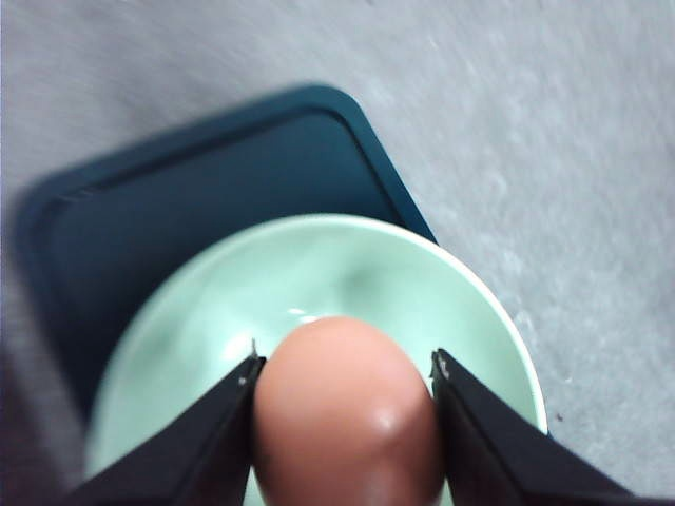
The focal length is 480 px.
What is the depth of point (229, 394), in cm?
10.3
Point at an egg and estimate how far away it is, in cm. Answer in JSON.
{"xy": [348, 434], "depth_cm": 9.7}
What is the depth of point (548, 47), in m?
0.282
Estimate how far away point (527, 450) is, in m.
0.081
